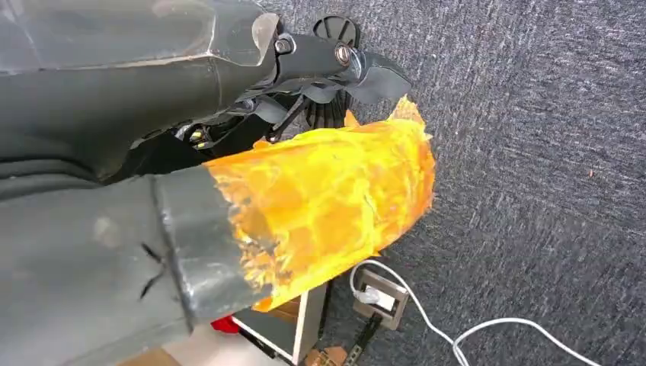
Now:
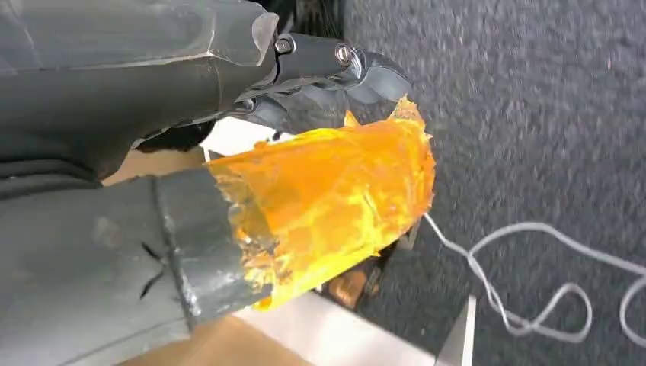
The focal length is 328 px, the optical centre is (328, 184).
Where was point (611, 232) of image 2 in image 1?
[599, 337]
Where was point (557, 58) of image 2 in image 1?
[544, 161]
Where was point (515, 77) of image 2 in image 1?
[505, 173]
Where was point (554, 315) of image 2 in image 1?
out of view
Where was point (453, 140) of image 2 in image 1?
[445, 224]
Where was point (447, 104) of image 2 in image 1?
[441, 189]
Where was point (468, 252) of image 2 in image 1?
[454, 341]
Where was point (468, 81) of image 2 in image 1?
[462, 172]
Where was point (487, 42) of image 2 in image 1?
[481, 139]
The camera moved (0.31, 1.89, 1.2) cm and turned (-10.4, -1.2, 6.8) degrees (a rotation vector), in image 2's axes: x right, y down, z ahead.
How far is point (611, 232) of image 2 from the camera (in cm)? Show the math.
Match in image 1: (599, 337)
Lens distortion: small
With the camera's turn undone = (599, 337) rotated by (10.4, 1.2, -6.8) degrees = (607, 240)
Disparity in y = 240 - 232 = 8 px, too small to triangulate
Depth ≈ 56.8 cm
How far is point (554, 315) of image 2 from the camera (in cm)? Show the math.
Match in image 1: out of view, so can't triangulate
Depth ≈ 68.6 cm
